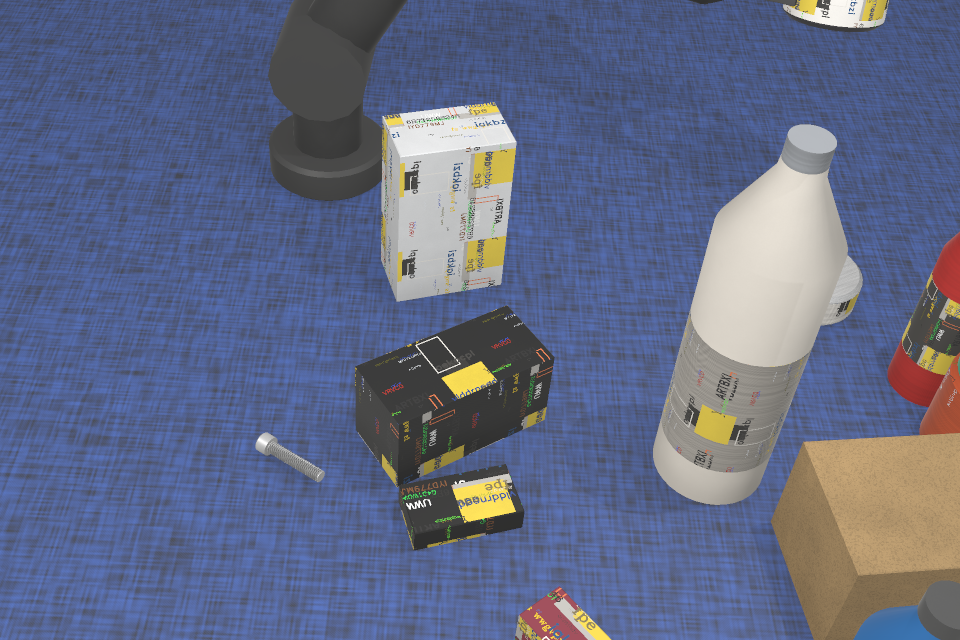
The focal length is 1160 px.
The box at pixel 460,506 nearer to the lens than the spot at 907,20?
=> Yes
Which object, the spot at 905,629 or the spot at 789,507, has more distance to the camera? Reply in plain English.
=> I think the spot at 789,507.
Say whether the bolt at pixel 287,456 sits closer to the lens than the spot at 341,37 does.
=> Yes
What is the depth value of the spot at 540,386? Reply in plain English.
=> It's 90.6 centimeters away.
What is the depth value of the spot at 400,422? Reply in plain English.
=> Maybe 83.2 centimeters.
